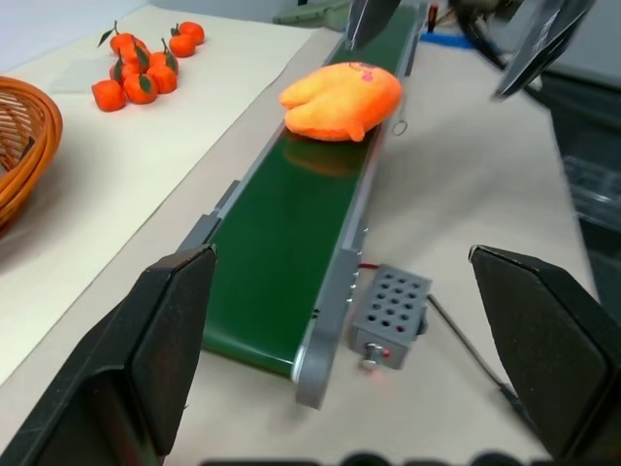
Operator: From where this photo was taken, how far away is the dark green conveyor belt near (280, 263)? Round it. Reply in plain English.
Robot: Along the camera's viewing axis, the dark green conveyor belt near (280, 263) is 22 cm out.
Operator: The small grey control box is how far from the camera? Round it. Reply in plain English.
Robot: The distance between the lens and the small grey control box is 24 cm.
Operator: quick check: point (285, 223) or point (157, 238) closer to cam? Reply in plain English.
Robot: In the depth comparison of point (285, 223) and point (157, 238), the closer one is point (285, 223).
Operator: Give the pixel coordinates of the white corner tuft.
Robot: I don't see any white corner tuft in this image.
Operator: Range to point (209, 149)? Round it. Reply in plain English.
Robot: Looking through the camera, point (209, 149) is about 41 cm away.
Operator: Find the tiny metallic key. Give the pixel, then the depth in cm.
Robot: I can't spot any tiny metallic key.
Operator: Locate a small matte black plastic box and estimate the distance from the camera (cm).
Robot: The camera can't see the small matte black plastic box from here.
